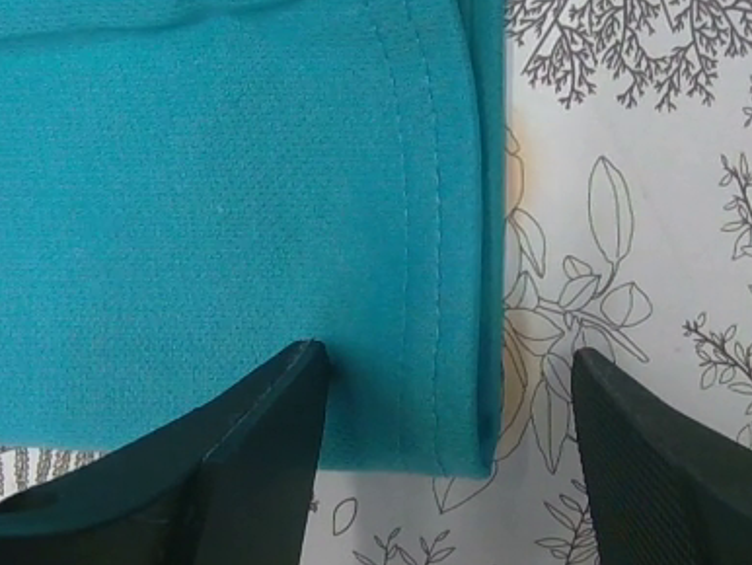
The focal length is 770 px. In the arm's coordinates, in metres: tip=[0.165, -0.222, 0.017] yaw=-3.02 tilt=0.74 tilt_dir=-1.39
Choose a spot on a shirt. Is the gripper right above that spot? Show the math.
Shirt: pixel (137, 186)
Spot straight below the gripper: (443, 362)
Gap right in the picture ≈ -0.060 m
Gap up in the picture ≈ 0.034 m
Picture right, in the arm's axes = (cos(yaw), sin(yaw)) = (cos(-3.02), sin(-3.02)) = (-0.993, -0.121)
Picture up, in the arm's axes = (-sin(yaw), cos(yaw)) = (0.121, -0.993)
Move = gap right × picture right + gap up × picture up = -0.060 × (-0.993, -0.121) + 0.034 × (0.121, -0.993) = (0.064, -0.027) m
Goal = tip + move = (0.165, -0.222) + (0.064, -0.027) = (0.229, -0.249) m
Distance to move = √(0.064² + (-0.027)²) = 0.069 m
Lined up (within 0.02 m)? 0.069 ≥ 0.02, so no
